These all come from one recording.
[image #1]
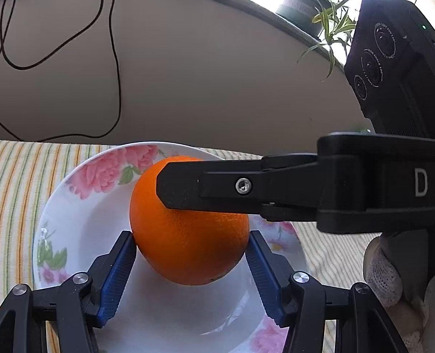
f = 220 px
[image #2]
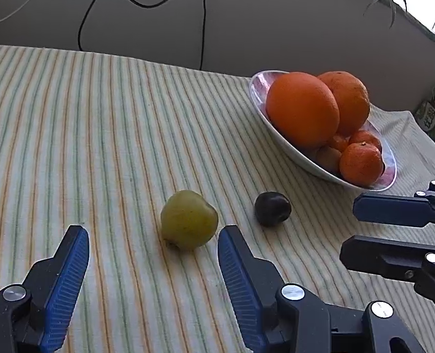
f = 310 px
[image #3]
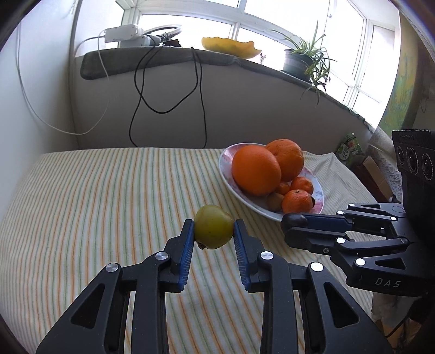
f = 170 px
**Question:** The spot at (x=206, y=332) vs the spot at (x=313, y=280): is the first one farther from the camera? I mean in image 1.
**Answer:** yep

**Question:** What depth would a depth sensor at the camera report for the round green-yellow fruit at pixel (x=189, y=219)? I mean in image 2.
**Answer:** 170 millimeters

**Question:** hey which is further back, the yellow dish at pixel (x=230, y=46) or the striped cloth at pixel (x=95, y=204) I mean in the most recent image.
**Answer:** the yellow dish

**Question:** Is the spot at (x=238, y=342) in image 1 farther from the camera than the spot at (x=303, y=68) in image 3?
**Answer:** nope

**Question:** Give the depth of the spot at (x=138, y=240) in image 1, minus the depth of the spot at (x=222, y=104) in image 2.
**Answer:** -210 millimeters

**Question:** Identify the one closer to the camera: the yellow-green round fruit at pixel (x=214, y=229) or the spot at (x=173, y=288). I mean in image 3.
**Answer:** the spot at (x=173, y=288)

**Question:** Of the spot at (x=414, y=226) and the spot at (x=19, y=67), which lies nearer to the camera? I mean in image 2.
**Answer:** the spot at (x=414, y=226)

